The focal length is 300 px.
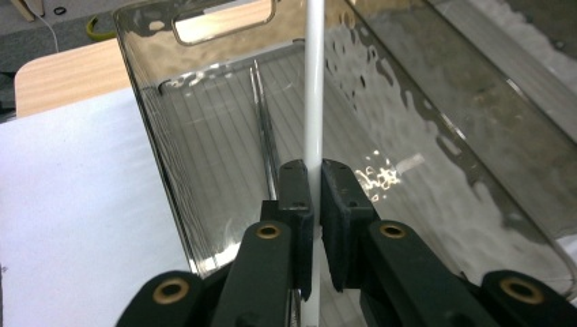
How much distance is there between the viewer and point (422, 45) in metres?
0.230

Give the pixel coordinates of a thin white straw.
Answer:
(313, 82)

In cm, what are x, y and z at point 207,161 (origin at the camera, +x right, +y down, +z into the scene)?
(-6.3, -0.2, 23.0)

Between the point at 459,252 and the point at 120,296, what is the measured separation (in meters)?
0.223

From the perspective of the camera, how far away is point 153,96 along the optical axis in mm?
213

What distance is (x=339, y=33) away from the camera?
233mm

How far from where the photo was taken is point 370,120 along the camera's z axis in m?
0.238

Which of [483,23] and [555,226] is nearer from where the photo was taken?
[555,226]

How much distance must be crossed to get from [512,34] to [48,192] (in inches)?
17.75

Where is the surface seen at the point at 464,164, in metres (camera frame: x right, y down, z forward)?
(0.099, 0.000, 0.164)

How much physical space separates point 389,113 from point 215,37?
161mm

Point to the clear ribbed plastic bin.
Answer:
(157, 128)

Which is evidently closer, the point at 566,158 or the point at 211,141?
the point at 566,158

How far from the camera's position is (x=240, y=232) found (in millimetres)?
207

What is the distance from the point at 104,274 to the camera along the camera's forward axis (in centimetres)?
19.3

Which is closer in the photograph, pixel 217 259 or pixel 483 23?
pixel 217 259

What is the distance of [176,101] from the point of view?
0.256 metres

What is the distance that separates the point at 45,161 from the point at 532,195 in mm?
352

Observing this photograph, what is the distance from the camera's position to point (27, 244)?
200 mm
